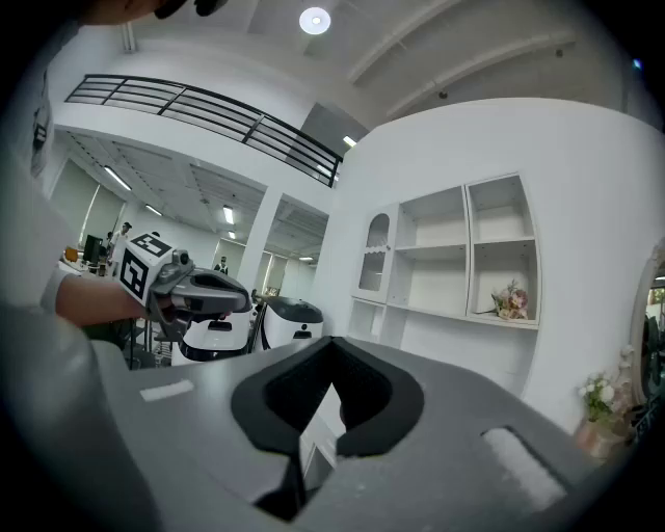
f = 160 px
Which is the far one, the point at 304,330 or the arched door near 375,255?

The point at 304,330, it's more distant.

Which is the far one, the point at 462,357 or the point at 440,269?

The point at 440,269, it's more distant.

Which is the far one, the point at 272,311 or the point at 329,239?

The point at 329,239, it's more distant.

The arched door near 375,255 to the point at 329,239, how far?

Around 1.19 m, point to point.

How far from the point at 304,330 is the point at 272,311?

About 0.32 m apart.

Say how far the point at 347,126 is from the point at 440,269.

roughly 3.83 m

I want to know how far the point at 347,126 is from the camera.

I'd estimate 2.96 m.

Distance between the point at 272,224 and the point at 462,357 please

It comes to 3.73 m.

